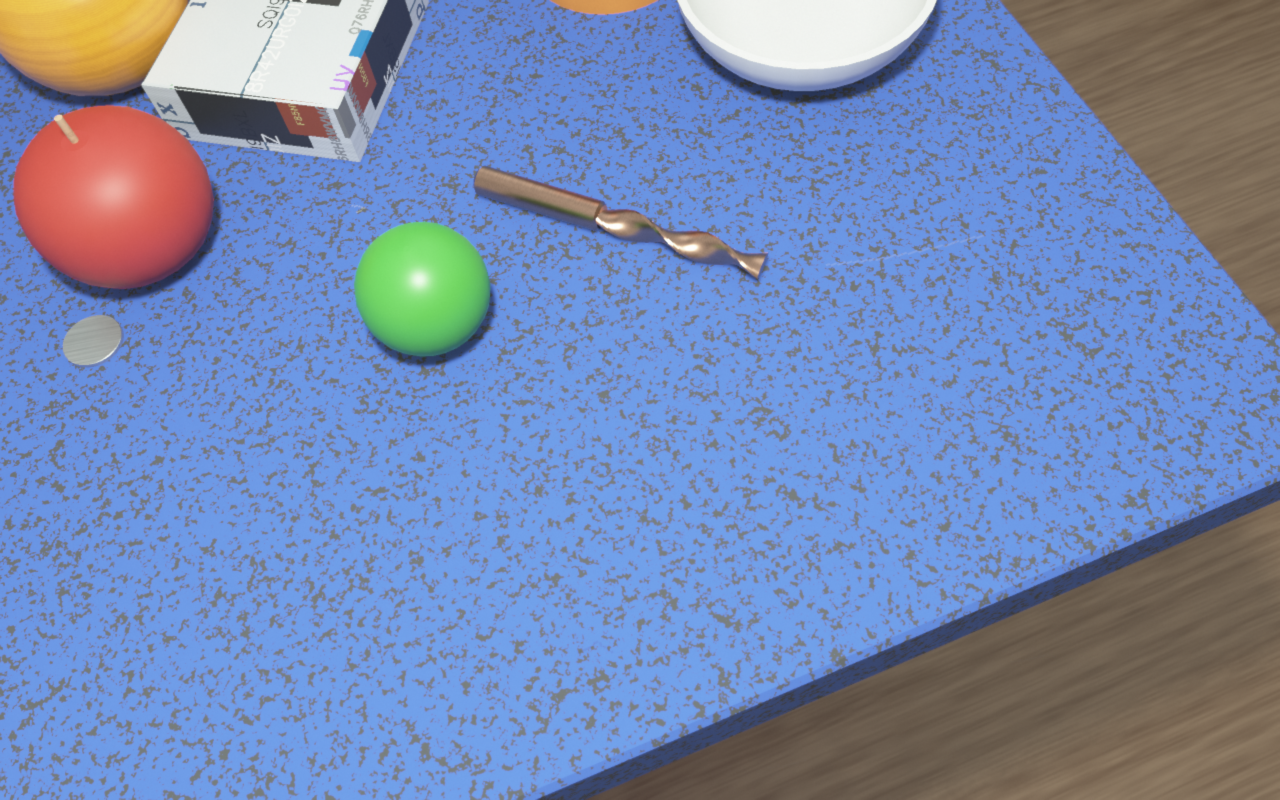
- camera distance: the ball seen at [422, 288] less than point [925, 9]? Yes or no?
- Yes.
- Need depth of point [387, 75] from the camera. Tell me briefly.
- 0.428 m from the camera.
- Would you say the coin seen at [93, 341] sits under 0.3 m away from the camera? Yes or no?
- No.
- what depth is point [72, 249] at
Tell me briefly.
- Looks like 0.357 m.
- how much further back is point [848, 14] compared to point [36, 203]
Tell me briefly.
- 0.080 m, approximately.
- camera to point [674, 309] distance pls
Tell me briefly.
- Point [674, 309] sits about 0.376 m away.
